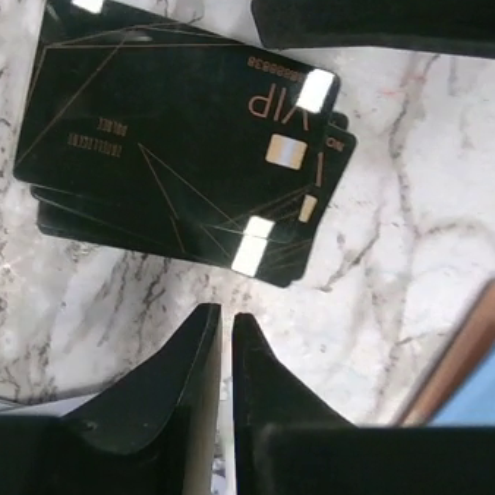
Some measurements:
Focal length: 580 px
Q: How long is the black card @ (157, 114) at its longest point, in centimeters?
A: Around 8.4 cm.
